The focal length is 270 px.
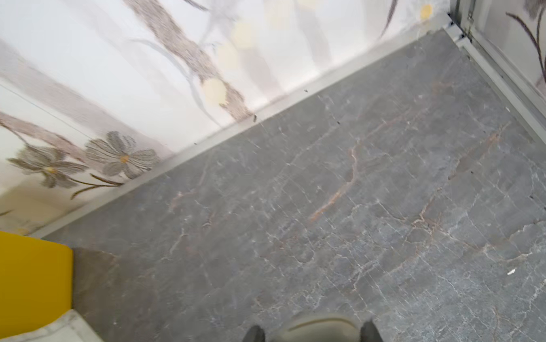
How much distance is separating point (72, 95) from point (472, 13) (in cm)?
56.2

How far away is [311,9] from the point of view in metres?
0.39

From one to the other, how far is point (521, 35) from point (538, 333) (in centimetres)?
32.3

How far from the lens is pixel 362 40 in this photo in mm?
429

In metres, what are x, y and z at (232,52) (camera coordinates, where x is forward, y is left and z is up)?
(0.410, 0.053, 0.156)

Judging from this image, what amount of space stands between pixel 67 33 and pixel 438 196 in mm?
465

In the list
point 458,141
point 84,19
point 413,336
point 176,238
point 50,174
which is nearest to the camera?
point 413,336

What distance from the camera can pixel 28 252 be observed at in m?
0.45

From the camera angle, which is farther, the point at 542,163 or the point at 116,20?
the point at 116,20

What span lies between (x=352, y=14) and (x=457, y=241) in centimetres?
31.9

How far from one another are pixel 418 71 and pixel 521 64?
12.8 centimetres

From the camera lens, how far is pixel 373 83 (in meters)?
0.40

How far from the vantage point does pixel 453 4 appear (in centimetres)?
38.6

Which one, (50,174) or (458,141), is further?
(50,174)

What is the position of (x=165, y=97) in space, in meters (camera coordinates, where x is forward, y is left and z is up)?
(0.444, 0.157, 0.101)

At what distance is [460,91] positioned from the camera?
0.33 m

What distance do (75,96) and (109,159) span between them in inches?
4.83

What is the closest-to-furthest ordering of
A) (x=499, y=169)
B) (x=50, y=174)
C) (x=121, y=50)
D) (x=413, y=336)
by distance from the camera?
(x=413, y=336) < (x=499, y=169) < (x=121, y=50) < (x=50, y=174)

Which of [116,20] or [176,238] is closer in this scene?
[116,20]

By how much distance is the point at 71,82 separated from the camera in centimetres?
40.2

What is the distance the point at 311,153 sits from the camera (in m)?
0.39

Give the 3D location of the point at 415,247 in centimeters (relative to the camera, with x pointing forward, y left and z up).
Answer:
(28.3, -16.0, -8.0)

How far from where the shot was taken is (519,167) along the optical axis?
0.27 metres
